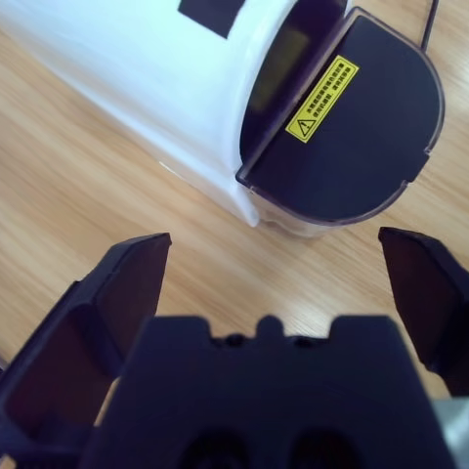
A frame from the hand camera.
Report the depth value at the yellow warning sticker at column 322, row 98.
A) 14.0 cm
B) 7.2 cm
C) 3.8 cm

A

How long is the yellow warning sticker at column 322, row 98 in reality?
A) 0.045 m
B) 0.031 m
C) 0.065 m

A

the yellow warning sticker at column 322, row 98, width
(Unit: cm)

1.2 cm.

